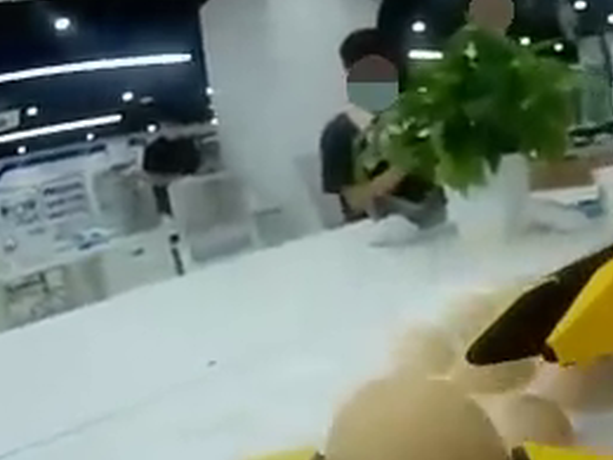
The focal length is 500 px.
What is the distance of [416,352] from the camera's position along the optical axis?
0.883 ft

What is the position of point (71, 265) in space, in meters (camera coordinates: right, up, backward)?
(-1.448, -0.216, -2.820)

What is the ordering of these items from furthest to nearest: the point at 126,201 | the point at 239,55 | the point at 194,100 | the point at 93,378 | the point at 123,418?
the point at 194,100, the point at 239,55, the point at 126,201, the point at 93,378, the point at 123,418

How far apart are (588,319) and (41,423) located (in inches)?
17.66

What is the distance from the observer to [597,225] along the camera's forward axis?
0.62 metres

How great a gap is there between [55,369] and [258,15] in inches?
129.57

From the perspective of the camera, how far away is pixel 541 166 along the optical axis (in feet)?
2.34

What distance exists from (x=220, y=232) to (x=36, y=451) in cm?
263.5

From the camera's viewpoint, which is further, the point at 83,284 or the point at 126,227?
the point at 126,227

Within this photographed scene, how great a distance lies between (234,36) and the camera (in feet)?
11.99

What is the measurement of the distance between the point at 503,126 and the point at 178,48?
4.92 m

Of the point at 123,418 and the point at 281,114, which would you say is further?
the point at 281,114

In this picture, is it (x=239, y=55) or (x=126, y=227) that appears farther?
(x=239, y=55)

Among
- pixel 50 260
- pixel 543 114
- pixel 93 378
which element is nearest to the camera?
pixel 93 378

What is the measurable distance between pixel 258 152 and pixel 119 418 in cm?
342.3

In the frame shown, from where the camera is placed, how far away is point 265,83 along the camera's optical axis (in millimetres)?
3474

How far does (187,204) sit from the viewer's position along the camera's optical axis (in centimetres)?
287.3

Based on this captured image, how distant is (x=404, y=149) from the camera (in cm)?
77.9

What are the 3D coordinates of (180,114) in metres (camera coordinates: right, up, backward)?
(-1.480, 1.294, -5.527)

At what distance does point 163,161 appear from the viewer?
371.7 cm

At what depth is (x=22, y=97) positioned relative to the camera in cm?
513.8

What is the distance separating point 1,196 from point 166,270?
4062 millimetres

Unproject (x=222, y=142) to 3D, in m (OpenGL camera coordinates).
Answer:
(-0.712, 0.715, -4.104)
